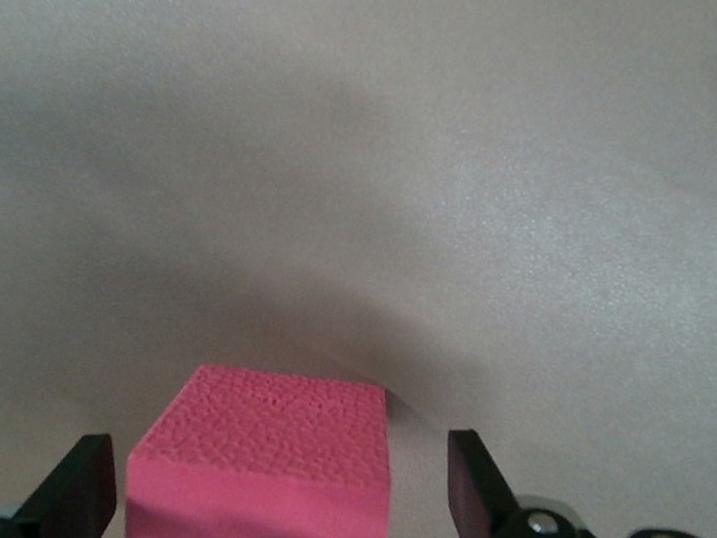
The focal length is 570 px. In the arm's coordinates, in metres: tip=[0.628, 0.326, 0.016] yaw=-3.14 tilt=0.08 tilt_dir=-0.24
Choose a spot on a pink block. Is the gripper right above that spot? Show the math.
Pink block: at (259, 479)
Where the gripper would land: (281, 438)
Error right in the image ≈ 0.001 m
Error up in the image ≈ 0.009 m (as if seen from straight overhead; perspective puts the point's pixel below the landing spot)
Image right, in the arm's axes = (cos(yaw), sin(yaw)) = (cos(-3.14), sin(-3.14)) = (-1.000, -0.002)
Image up, in the arm's axes = (-sin(yaw), cos(yaw)) = (0.002, -1.000)
Move = error right * image right + error up * image up = 0.001 * (-1.000, -0.002) + 0.009 * (0.002, -1.000) = (-0.001, -0.009) m
Goal = tip + move = (0.628, 0.326) + (-0.001, -0.009) = (0.627, 0.317) m
Length of the move = sqrt((-0.001)^2 + (-0.009)^2) = 0.009 m
Lined up (within 0.02 m)? 0.009 < 0.02, so yes
